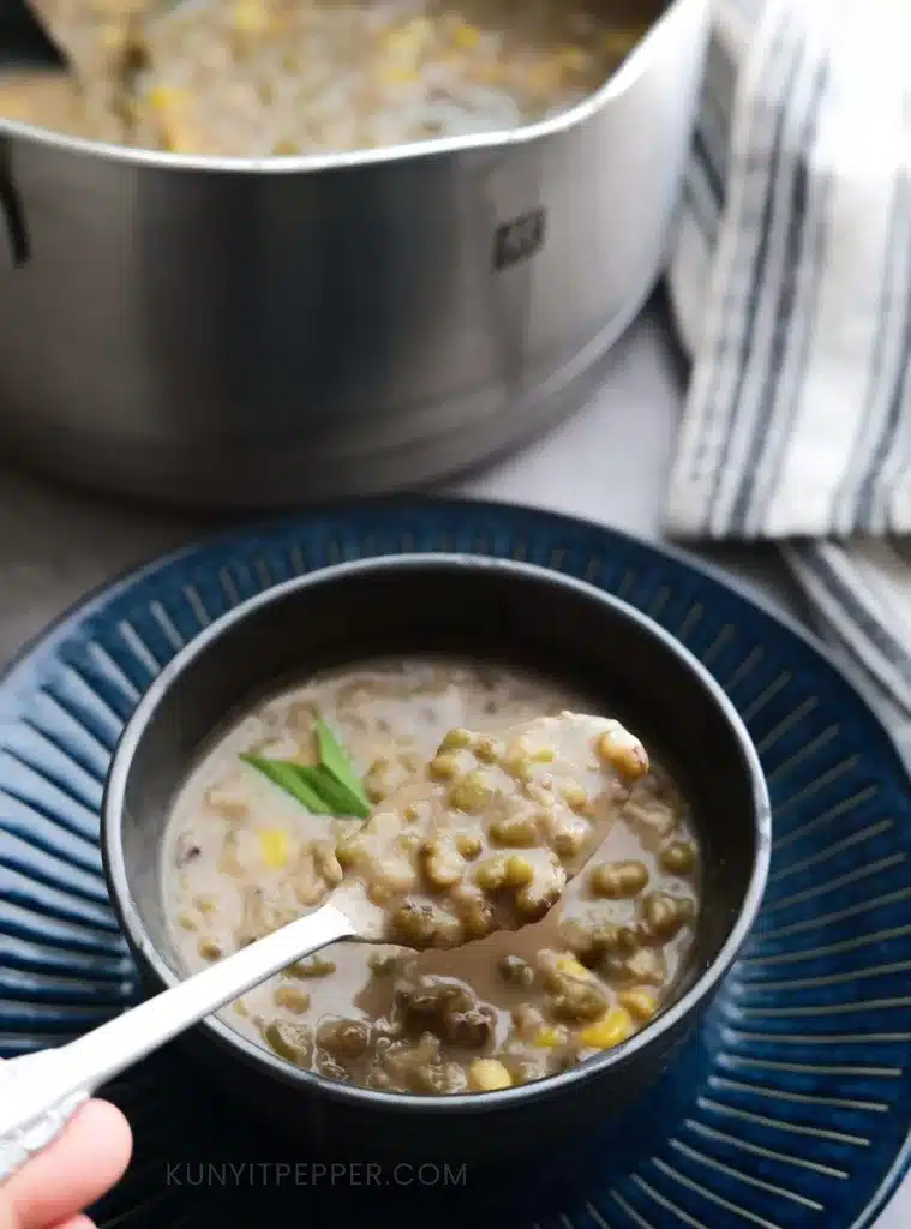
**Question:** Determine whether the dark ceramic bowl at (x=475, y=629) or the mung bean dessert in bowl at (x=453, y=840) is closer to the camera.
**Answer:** the mung bean dessert in bowl

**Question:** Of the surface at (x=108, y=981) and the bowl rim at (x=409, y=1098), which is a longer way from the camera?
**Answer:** the surface at (x=108, y=981)

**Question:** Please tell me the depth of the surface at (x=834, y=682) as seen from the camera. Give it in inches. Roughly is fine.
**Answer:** ~19 inches

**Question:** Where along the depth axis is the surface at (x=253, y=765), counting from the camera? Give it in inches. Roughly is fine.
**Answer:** ~18 inches

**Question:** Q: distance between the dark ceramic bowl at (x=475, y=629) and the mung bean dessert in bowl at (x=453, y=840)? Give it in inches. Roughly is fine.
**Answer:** ~3 inches

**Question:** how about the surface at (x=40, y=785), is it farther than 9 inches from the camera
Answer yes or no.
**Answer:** yes

